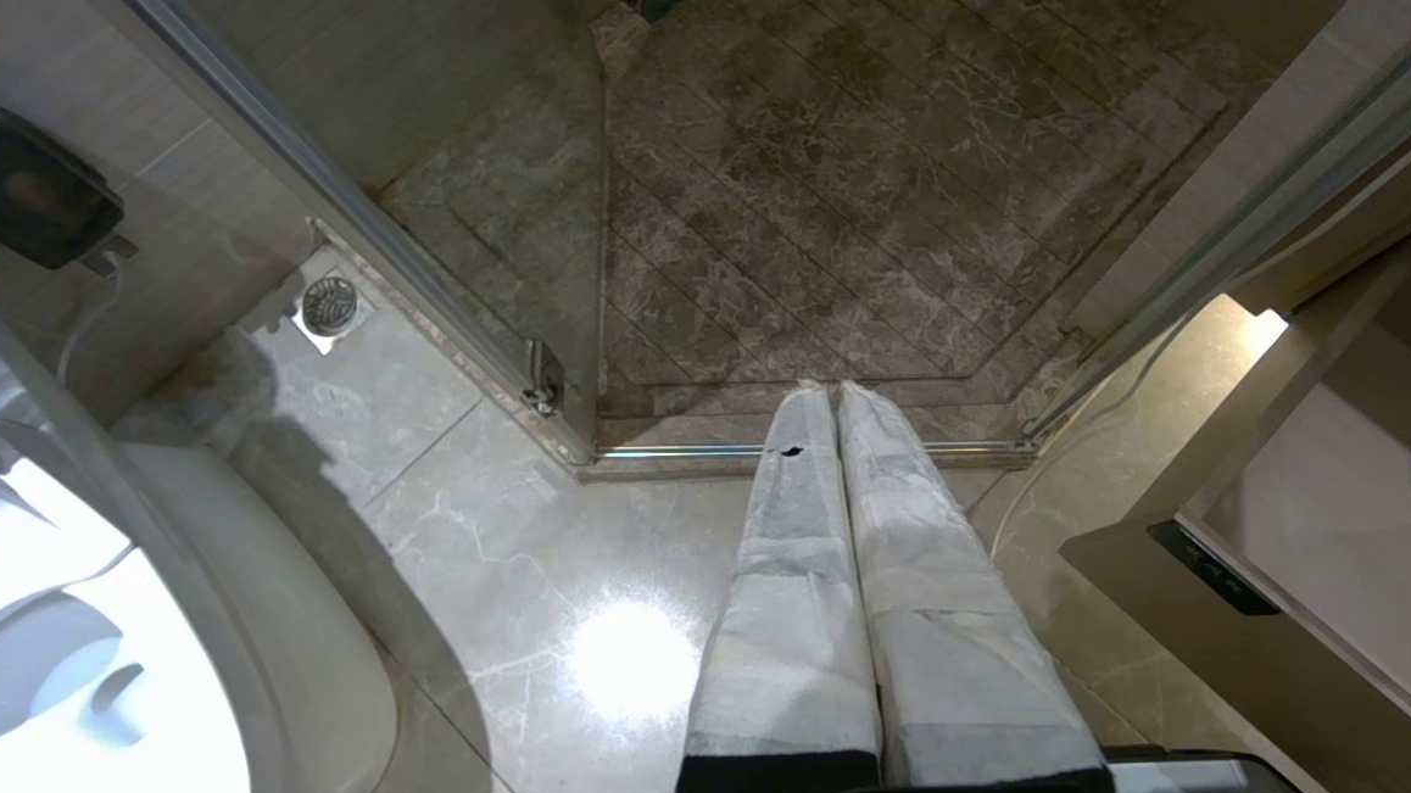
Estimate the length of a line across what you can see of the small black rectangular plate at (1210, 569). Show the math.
Real span ≈ 9.9 cm
Edges: (1156, 524), (1265, 615)
Span in the image = √((1265 - 1156)² + (615 - 524)²) = 142 px
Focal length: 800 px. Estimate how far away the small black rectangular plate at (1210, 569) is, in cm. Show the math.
Depth = focal length · real span / span in the image = 800 · 9.9 / 142 = 55.8 cm
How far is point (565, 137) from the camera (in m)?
1.017
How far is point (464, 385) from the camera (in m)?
1.084
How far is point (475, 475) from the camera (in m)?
1.053
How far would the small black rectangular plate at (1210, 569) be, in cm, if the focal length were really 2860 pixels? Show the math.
Depth = focal length · real span / span in the image = 2860 · 9.9 / 142 = 199.4 cm
